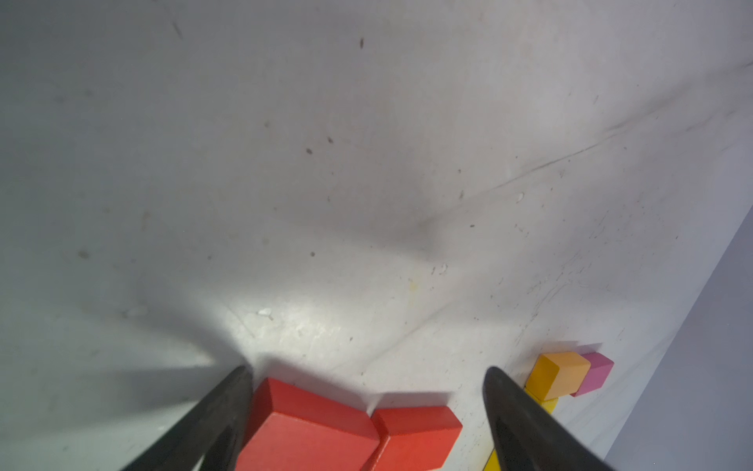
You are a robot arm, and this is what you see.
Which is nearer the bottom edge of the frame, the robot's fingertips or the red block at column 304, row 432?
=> the red block at column 304, row 432
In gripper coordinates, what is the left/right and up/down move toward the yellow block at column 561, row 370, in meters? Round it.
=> 0.14 m to the right, then 0.09 m down
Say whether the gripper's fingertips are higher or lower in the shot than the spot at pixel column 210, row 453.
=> higher
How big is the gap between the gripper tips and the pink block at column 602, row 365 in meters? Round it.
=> 0.27 m
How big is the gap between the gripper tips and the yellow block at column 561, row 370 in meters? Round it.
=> 0.18 m
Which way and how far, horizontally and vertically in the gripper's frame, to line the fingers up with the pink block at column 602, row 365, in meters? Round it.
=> 0.21 m to the right, then 0.12 m down
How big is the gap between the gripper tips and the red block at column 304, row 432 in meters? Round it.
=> 0.03 m
